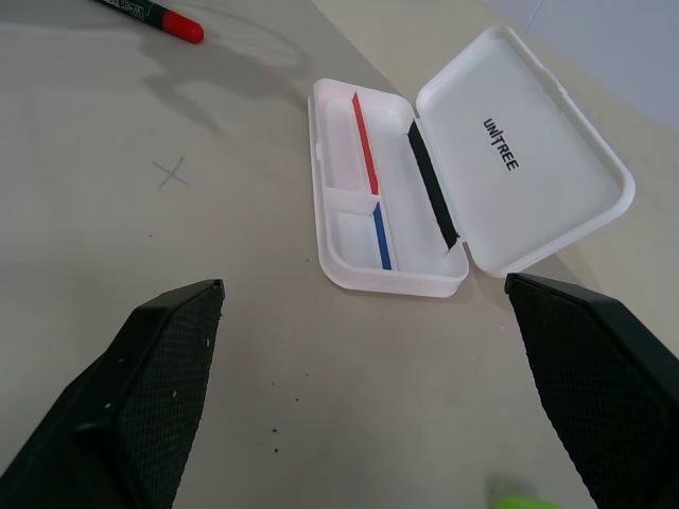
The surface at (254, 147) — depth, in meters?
0.277m.
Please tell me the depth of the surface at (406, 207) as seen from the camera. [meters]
0.286m.
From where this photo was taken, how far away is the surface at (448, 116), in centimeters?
31.1cm.
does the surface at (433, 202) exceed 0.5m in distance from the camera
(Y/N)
N.
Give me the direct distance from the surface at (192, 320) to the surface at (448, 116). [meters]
0.280m.
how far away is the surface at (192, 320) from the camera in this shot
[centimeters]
8.2cm.
